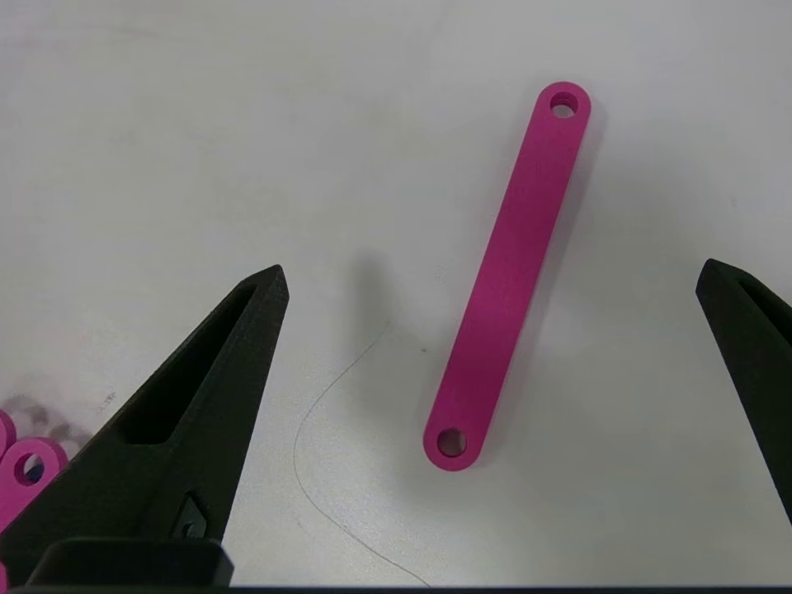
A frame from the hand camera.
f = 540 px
Can you estimate how wide the loose pink strip near (x=506, y=276) actually is (meters)? Format: JSON
=> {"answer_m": 0.018}
What's the camera's distance to the loose pink strip near (x=506, y=276) (meters)? Format: JSON
=> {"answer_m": 0.167}
What's the real length of the loose pink strip near (x=506, y=276), longest dimension (meters)? Format: JSON
=> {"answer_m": 0.128}
